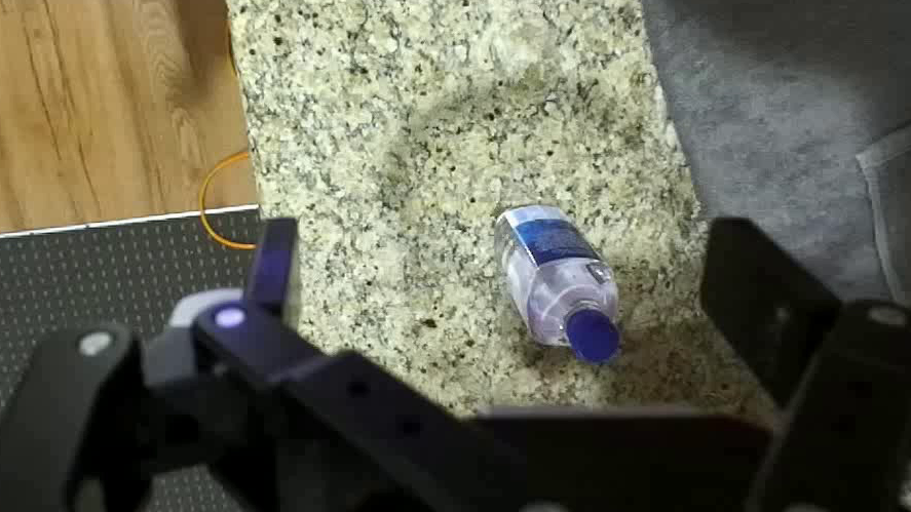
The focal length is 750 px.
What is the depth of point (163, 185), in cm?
156.2
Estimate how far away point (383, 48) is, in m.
0.598
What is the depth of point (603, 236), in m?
0.653
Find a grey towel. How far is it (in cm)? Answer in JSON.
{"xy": [835, 18], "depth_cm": 59.8}
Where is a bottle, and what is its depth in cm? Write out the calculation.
Position in the image: (561, 287)
Edges: (518, 309), (601, 258)
Size in pixels = √((601 − 518)² + (309 − 258)²) = 97 px
Actual size ≈ 6.9 cm
Depth = focal length × actual size ÷ size in pixels = 750 × 6.9 ÷ 97 = 53.4 cm
